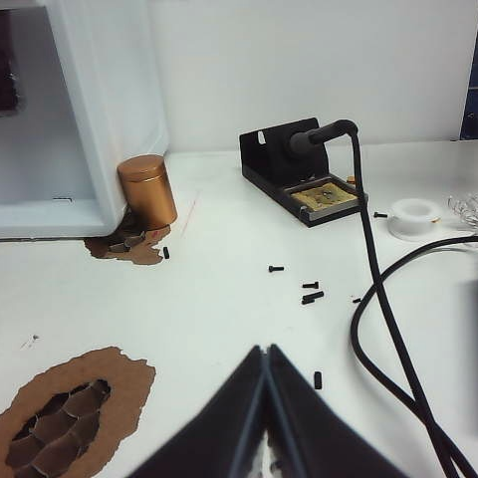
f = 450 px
Does the width of the copper canister exceed 2 cm?

Yes.

How long does the copper canister measure from end to end?

7.7 cm.

Report the depth value at the copper canister.

45.3 cm.

